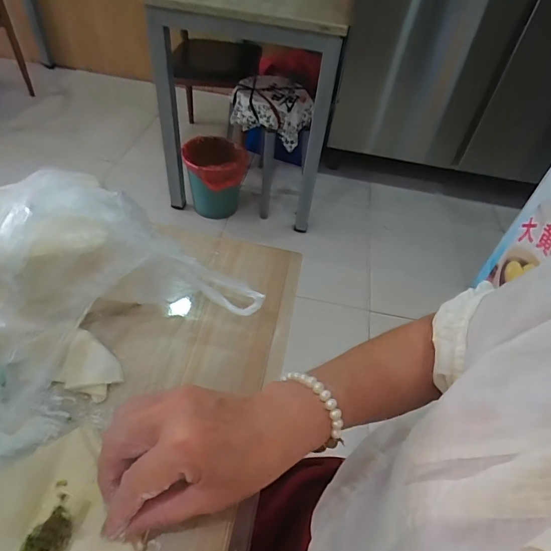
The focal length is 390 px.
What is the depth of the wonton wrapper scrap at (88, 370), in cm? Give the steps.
Endpoints: (66, 354), (122, 381)
Actual size ≈ 4.9 cm
Size in pixels = sqrt((122 - 66)^2 + (381 - 354)^2) = 62 px
Distance from the camera = focal length * actual size / size in pixels = 390 * 4.9 / 62 = 30.8 cm
